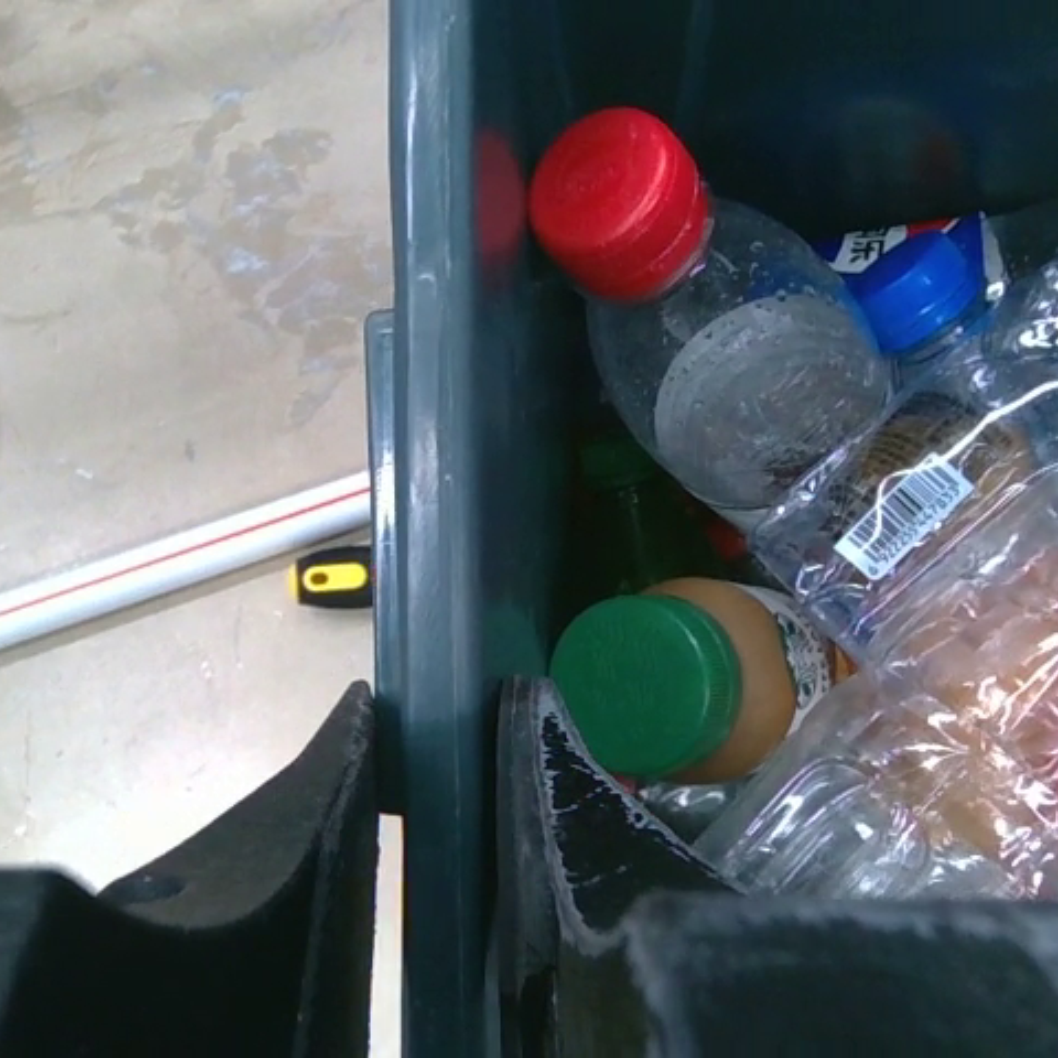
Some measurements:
A crop window starts centred on the image; to bring it closer to the bottle near (743, 373), should it slide left or right? right
Measuring x from the photo's centre, increasing to the right, is the bottle near (743, 373)'s horizontal error positive or negative? positive
If the image were mirrored left to right before planning, on which side, left or right, would the bin near (867, 115) appear? left
